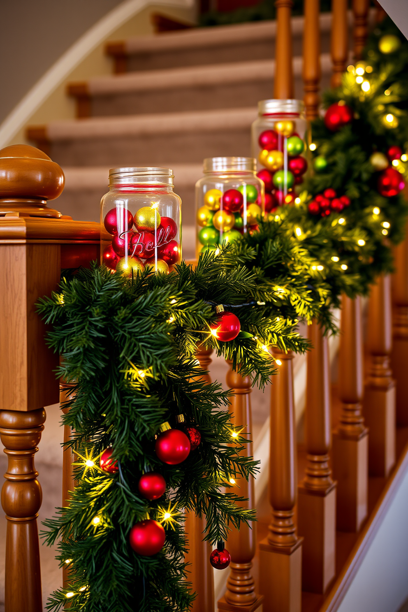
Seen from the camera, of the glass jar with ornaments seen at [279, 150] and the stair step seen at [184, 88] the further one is the stair step.
